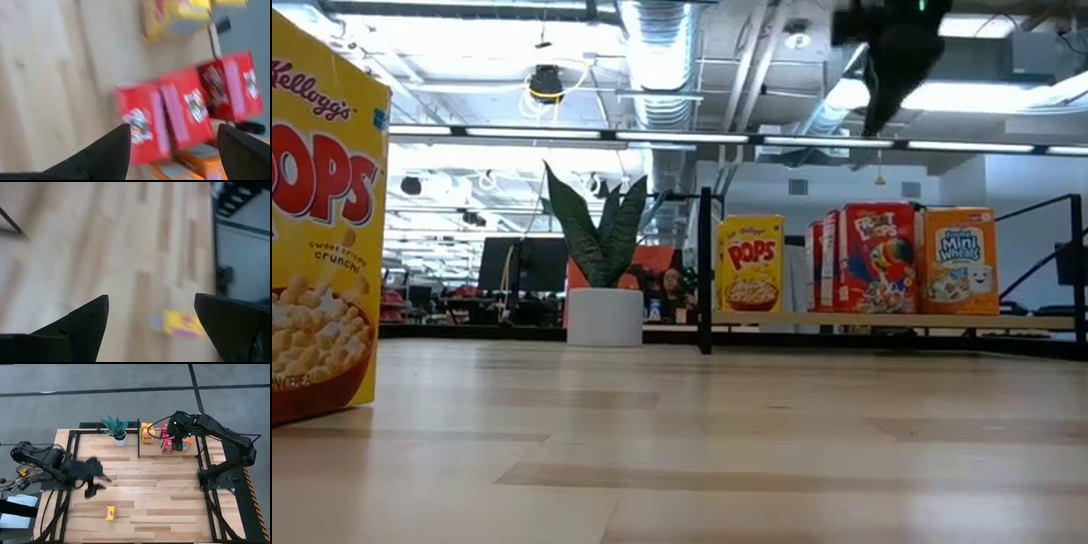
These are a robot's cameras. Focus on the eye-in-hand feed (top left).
Operator: Is the closest approach of the TCP's axis to the red boxes located at (192, 106) within 4.1 cm?
[A] Yes
[B] No
Robot: [A] Yes
Operator: How far forward, along the gripper's axis, is the red boxes located at (192, 106) from the tips of the jaws?
[A] 7 cm
[B] 15 cm
[C] 3 cm
[D] 1 cm
Robot: [A] 7 cm
